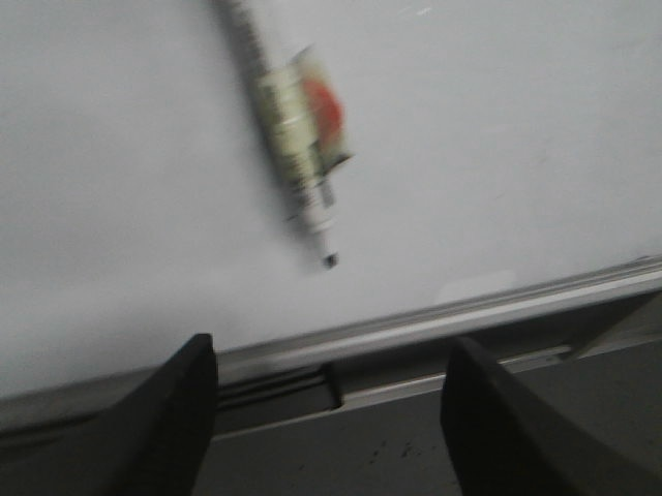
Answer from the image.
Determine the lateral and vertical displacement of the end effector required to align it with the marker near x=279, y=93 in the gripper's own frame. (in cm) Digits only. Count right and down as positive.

[-1.6, -5.4]

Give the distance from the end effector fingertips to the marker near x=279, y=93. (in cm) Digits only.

9.6

